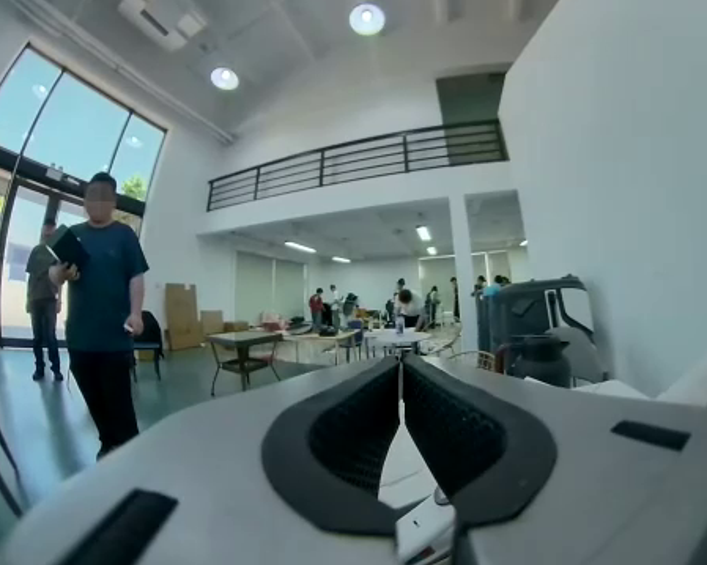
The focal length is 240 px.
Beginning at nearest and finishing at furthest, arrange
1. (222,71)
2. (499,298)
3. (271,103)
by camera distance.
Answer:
(499,298) → (222,71) → (271,103)

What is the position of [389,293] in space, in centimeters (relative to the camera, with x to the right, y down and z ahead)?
(84.8, 27.3, 563.1)

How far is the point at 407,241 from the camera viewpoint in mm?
4928

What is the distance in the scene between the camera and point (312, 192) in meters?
3.67

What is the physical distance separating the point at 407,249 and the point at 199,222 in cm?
457.3

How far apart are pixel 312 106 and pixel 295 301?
470.3cm

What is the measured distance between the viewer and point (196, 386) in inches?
101.17

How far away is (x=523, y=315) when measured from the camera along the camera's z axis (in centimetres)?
129.8

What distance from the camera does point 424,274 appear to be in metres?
5.38

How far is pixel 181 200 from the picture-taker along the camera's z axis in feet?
13.76

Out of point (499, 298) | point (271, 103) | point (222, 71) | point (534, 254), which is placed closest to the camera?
point (499, 298)

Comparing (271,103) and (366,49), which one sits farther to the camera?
(271,103)

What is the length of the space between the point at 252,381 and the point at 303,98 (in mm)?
4911

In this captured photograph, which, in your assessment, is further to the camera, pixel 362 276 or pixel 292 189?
pixel 362 276

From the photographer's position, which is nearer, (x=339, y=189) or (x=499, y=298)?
(x=499, y=298)

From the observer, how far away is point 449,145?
9.706 feet

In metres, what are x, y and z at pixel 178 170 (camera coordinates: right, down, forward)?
(-3.585, -2.048, 4.015)

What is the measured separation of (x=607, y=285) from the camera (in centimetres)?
108.0

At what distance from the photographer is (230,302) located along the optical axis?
548.4 cm

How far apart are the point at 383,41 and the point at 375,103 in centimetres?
136.4

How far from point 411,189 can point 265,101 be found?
401.0cm

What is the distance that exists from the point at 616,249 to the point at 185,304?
5.89 metres

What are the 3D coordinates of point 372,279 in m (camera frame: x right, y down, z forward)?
(0.455, -0.069, 5.816)
